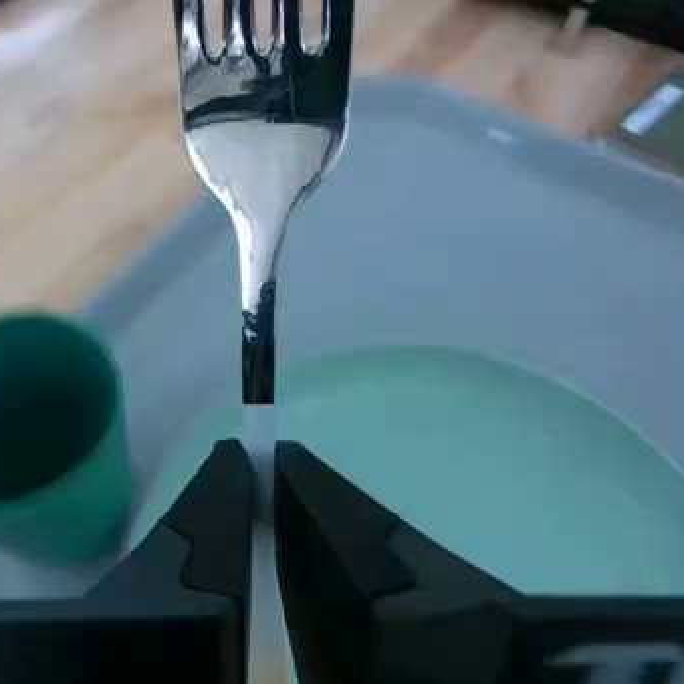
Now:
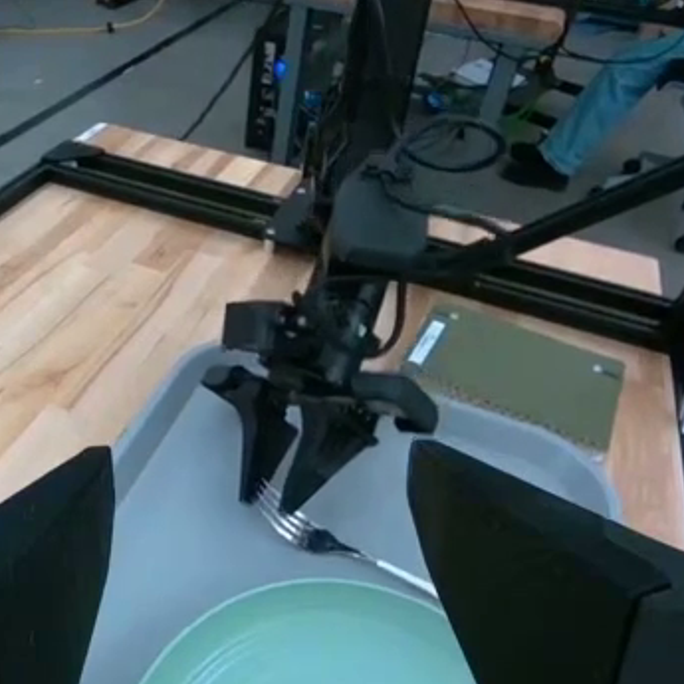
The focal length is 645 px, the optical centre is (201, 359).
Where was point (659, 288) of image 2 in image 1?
out of view
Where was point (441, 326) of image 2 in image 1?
[678, 92]
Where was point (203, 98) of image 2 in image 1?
out of view
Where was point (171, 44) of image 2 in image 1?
out of view
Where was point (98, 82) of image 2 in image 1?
out of view
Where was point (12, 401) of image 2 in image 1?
[117, 121]
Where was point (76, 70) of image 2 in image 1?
out of view
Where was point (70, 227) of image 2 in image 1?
out of view
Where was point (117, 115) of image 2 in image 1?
out of view
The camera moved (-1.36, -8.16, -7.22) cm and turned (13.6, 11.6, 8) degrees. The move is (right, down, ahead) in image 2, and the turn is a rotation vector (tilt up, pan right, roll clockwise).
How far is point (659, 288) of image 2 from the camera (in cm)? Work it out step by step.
Same point in image 1: out of view, so can't triangulate
Depth by eye ≈ 71.2 cm
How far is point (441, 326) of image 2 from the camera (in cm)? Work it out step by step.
Same point in image 1: (678, 92)
Lens distortion: too large to triangulate
Depth by eye ≈ 64.3 cm
